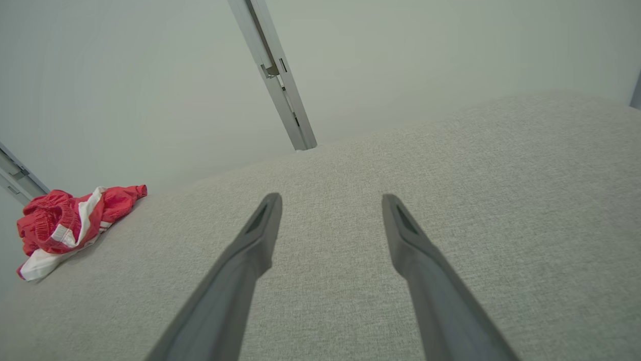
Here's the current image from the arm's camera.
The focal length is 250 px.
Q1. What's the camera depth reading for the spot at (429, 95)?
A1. 0.684 m

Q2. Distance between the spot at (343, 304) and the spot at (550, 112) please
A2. 0.370 m

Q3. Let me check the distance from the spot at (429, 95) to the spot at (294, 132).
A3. 0.397 m

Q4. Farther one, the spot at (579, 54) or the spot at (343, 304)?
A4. The spot at (579, 54)

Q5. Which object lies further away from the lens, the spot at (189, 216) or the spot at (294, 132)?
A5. The spot at (294, 132)

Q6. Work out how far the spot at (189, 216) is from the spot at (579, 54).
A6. 0.967 m

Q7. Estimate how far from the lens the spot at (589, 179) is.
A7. 0.218 m

